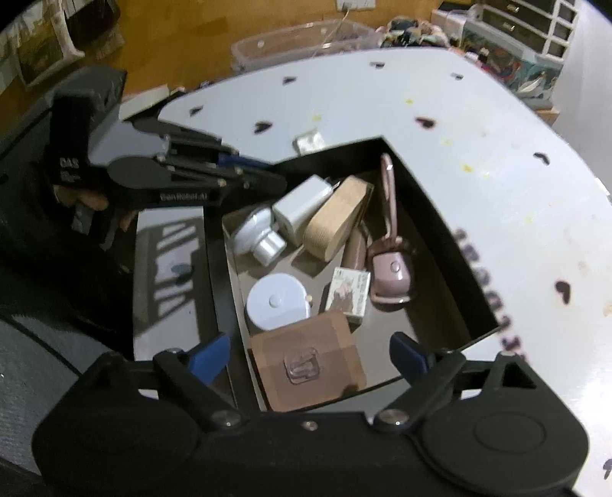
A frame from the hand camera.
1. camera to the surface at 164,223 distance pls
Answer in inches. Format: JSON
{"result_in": 12.6}
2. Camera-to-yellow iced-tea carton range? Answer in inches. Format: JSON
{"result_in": null}
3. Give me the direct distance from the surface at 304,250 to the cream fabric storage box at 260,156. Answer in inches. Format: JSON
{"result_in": null}
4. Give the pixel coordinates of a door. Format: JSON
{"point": null}
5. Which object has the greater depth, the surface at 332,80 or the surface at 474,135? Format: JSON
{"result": "surface at 332,80"}
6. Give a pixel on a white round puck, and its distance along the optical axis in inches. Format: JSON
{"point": [276, 302], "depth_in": 9.2}
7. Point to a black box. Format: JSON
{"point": [440, 226]}
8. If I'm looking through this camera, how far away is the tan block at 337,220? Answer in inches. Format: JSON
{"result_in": 9.5}
